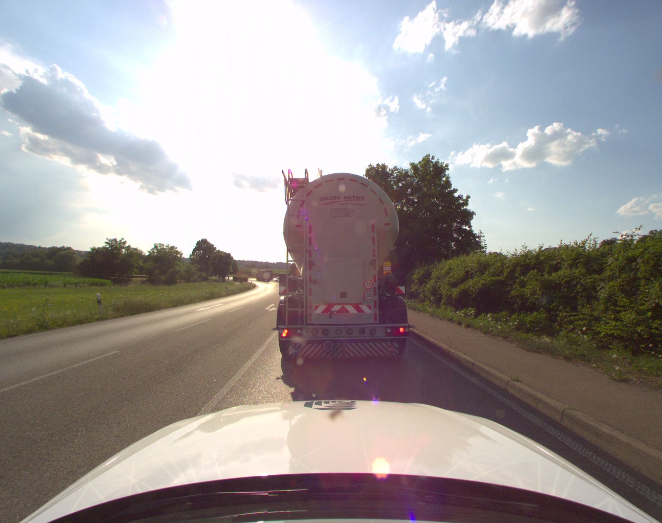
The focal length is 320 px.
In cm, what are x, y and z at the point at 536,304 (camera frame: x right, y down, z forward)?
(532, 110, 830)

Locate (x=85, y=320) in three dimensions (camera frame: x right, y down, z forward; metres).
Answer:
(-9.23, 2.20, 11.71)

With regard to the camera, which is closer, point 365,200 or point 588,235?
point 365,200

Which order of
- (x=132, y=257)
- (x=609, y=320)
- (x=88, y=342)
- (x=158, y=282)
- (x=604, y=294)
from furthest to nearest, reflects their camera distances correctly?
(x=132, y=257) > (x=158, y=282) > (x=88, y=342) > (x=604, y=294) > (x=609, y=320)

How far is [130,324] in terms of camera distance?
11.4 meters

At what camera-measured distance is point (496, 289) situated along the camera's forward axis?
9760 mm

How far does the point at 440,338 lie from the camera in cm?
762

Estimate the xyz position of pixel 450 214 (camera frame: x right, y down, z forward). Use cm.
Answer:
(900, -350, 2460)

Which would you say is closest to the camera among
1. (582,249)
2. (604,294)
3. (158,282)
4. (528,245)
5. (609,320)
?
(609,320)

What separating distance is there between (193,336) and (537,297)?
9.26m

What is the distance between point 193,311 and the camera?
15739mm

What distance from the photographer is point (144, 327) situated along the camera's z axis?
10454 millimetres

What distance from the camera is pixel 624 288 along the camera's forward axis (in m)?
6.01

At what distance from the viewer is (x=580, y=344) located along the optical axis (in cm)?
577

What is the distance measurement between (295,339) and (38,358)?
17.2 ft

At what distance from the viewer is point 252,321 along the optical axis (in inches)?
475

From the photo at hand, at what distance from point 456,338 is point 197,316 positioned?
10.9 metres

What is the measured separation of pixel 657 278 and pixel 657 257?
1.79 feet

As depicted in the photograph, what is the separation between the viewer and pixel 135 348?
7.05 meters

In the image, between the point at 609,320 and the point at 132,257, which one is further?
the point at 132,257

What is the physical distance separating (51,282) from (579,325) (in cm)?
5448

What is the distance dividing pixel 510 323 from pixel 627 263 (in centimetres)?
242

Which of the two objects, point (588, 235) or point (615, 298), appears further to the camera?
point (588, 235)
